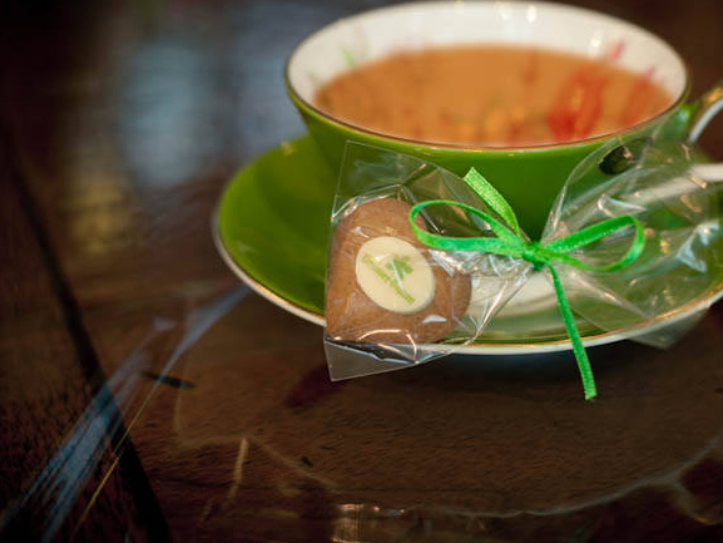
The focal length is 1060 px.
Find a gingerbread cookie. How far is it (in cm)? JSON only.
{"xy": [390, 280], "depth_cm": 23.8}
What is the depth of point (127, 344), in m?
0.263
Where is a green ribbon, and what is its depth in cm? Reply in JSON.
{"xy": [535, 251], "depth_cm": 24.3}
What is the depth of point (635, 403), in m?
0.242
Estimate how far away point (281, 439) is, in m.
0.234
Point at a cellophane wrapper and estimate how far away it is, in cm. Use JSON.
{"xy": [513, 277], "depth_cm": 24.5}
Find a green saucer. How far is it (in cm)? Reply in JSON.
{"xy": [300, 246], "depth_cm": 28.2}
